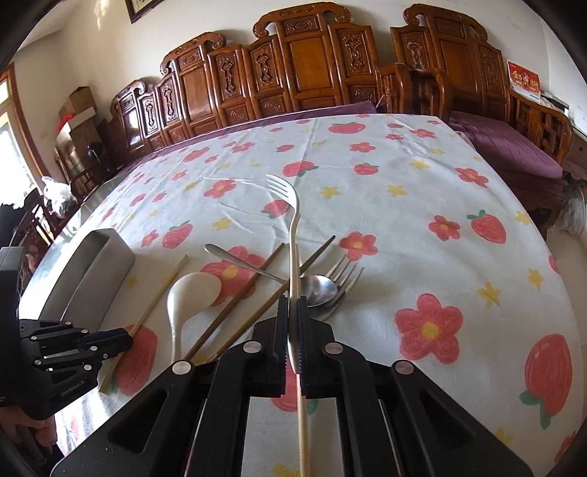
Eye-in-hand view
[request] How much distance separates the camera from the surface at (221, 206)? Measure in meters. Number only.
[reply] 0.299
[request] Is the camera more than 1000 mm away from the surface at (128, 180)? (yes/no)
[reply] No
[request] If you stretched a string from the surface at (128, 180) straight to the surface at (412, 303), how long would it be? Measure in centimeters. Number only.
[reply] 83.3
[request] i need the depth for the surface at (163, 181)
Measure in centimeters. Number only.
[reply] 45.1
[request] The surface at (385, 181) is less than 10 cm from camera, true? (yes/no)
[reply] No
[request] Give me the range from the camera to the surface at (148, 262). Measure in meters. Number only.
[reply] 0.255
